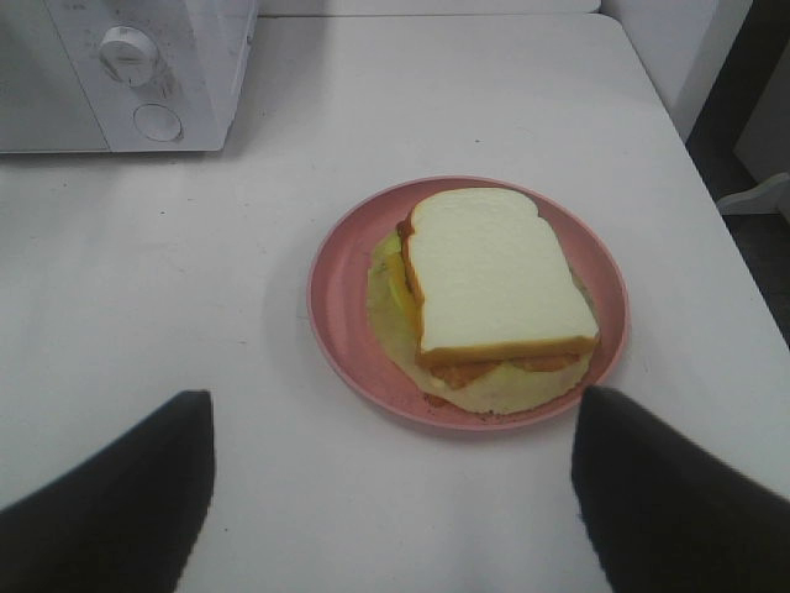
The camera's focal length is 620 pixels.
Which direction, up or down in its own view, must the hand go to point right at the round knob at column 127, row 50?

Up.

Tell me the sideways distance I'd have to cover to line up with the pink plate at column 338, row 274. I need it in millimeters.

Left 34 millimeters.

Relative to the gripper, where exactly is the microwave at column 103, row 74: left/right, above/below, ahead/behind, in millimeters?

Left 204 millimeters; up 46 millimeters; forward 378 millimeters.

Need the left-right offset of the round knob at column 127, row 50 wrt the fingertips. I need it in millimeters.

Left 174 millimeters.

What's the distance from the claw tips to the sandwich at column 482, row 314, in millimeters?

253 millimeters.

